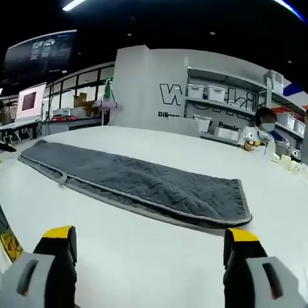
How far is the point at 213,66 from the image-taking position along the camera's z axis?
2.21 metres

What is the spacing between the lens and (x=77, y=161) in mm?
316

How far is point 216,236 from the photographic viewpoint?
0.16 meters

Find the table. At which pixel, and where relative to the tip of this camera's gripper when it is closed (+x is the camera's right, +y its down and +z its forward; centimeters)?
(156, 269), offset (-0.5, 5.9, -1.6)

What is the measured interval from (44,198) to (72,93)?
5285 millimetres

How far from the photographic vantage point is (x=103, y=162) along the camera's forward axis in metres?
0.33

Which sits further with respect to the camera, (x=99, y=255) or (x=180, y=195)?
(x=180, y=195)

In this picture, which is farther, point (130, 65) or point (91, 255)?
point (130, 65)

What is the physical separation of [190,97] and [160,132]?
1.29 meters

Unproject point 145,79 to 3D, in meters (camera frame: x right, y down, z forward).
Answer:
(-0.168, -1.665, 2.669)

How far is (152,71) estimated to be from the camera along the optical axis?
2590 millimetres

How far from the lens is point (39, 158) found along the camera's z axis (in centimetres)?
31.2

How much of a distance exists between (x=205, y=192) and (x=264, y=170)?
1.668 feet

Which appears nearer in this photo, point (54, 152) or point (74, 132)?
point (54, 152)

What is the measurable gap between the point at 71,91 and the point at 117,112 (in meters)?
2.82

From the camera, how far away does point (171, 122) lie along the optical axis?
1586 millimetres

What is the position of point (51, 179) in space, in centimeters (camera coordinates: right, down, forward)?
(-24.4, 5.5, 25.1)

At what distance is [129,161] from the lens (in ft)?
1.14
